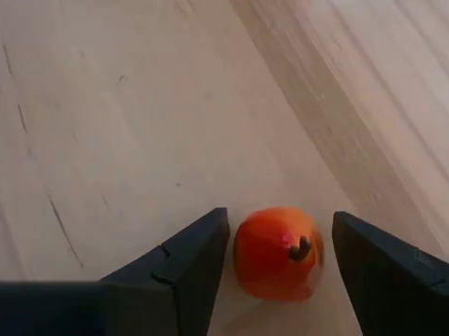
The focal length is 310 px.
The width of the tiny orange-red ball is 28 millimetres.
